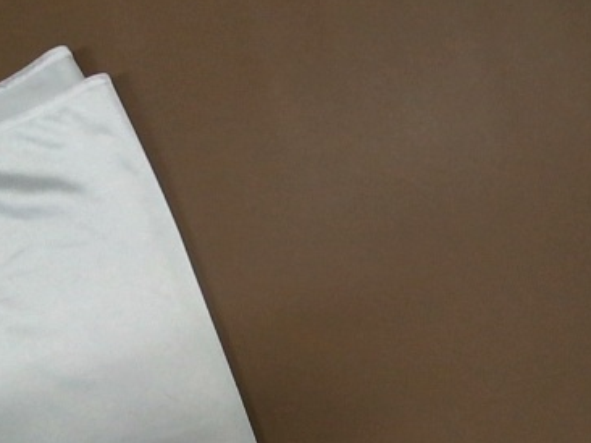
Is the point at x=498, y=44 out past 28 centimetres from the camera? Yes.
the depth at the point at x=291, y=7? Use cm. 59.0 centimetres.
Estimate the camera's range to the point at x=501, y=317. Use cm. 58.6 centimetres.
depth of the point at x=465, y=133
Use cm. 58.4 centimetres.
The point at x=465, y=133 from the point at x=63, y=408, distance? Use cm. 46.8 centimetres.
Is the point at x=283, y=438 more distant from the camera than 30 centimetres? Yes.
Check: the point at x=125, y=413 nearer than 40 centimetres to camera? No.
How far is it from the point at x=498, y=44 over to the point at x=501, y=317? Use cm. 25.5 centimetres.
